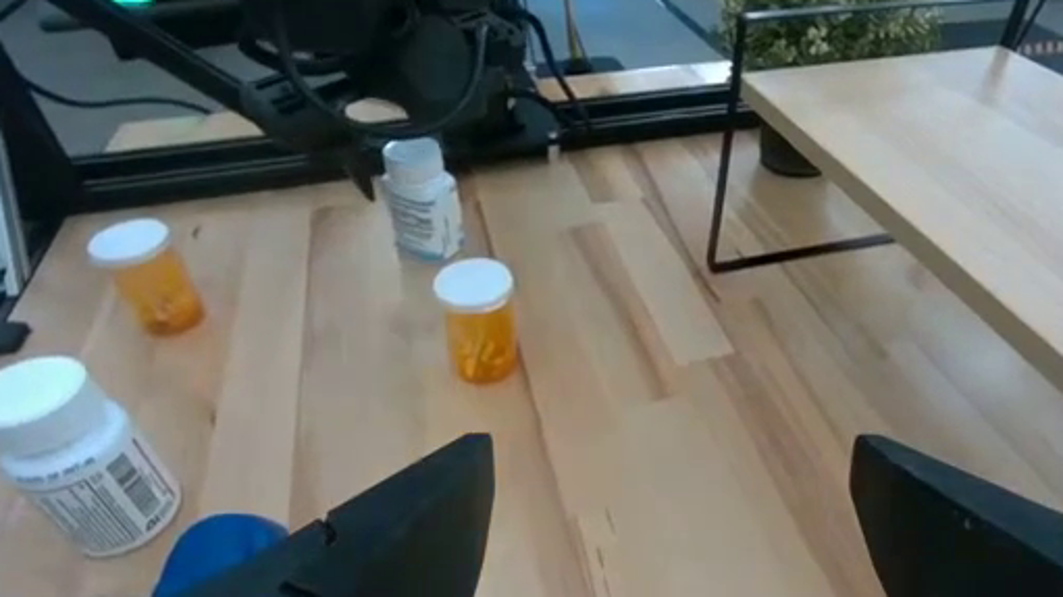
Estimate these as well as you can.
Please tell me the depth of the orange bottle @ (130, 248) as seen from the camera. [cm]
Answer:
About 40.9 cm.
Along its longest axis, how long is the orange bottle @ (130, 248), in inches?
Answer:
About 3.0 in.
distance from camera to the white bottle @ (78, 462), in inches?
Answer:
About 11.4 in.
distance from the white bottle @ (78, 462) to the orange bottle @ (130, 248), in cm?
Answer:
About 17.4 cm.
